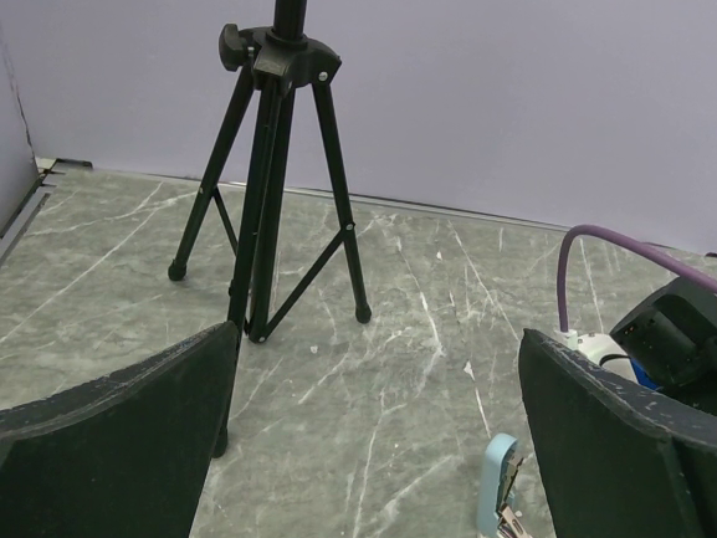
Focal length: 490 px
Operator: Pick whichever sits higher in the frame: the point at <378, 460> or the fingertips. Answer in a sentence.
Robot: The fingertips are higher in the frame.
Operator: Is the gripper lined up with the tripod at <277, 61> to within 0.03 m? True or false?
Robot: false
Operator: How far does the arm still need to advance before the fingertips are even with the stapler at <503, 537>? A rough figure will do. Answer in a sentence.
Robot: Only counting the approach direction, the stapler at <503, 537> is forward of the fingertip plane by 1 cm.
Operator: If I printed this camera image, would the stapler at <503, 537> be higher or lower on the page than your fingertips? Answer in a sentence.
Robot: The stapler at <503, 537> is lower in the camera image.
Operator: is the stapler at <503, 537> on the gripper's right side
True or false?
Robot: true
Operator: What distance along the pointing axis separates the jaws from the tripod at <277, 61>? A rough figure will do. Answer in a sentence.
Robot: Depth-wise, along the approach, the tripod at <277, 61> lies in front of the fingers by 21 cm.
